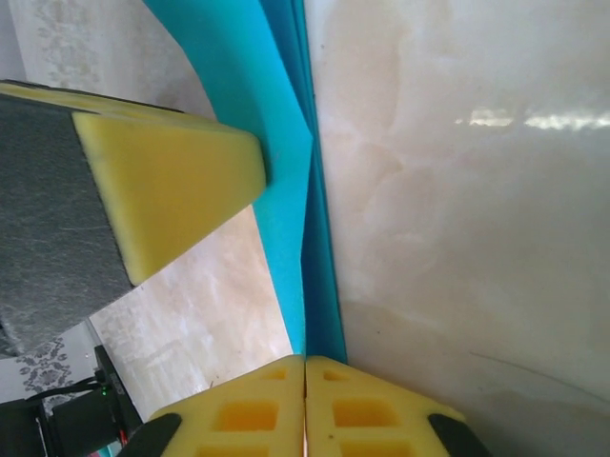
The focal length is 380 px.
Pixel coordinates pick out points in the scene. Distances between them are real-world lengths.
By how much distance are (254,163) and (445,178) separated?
0.146 ft

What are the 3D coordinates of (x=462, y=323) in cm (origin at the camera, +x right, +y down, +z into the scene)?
(2.6, 1.5, 6.3)

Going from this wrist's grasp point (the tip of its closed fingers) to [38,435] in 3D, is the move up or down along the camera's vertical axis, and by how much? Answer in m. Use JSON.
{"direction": "down", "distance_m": 0.158}

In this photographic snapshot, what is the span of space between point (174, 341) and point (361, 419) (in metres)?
0.16

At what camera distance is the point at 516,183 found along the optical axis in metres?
0.05

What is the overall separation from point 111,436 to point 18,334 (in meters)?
0.41

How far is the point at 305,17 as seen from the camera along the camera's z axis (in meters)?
0.08

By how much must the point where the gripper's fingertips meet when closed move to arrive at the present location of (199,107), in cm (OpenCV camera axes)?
(-3.5, -7.6, 2.8)

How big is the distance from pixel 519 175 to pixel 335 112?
0.123 ft

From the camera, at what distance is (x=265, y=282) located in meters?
0.11

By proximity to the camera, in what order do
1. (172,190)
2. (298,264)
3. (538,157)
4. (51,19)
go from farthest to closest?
(51,19)
(298,264)
(172,190)
(538,157)

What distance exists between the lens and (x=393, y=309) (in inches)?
2.92

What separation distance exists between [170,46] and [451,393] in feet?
0.44

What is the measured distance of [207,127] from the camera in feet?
0.27

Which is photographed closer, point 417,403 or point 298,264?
point 417,403

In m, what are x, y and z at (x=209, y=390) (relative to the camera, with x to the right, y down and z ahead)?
(-0.019, 0.031, 0.072)

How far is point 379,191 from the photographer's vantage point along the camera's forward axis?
71mm

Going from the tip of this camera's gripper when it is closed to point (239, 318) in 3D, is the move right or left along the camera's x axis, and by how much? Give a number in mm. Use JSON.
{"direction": "left", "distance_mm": 24}

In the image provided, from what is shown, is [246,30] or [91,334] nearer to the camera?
[246,30]

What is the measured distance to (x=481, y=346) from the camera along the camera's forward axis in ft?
0.20

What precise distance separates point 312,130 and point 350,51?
0.057 ft

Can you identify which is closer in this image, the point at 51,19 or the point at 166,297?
the point at 166,297

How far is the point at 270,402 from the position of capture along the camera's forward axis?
0.07 m

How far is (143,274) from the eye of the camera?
0.07 metres

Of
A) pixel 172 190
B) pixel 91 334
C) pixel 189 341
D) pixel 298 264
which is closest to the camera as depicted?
pixel 172 190

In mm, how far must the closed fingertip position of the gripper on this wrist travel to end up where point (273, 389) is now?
23

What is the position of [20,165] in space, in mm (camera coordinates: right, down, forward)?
(-43, -10, 55)
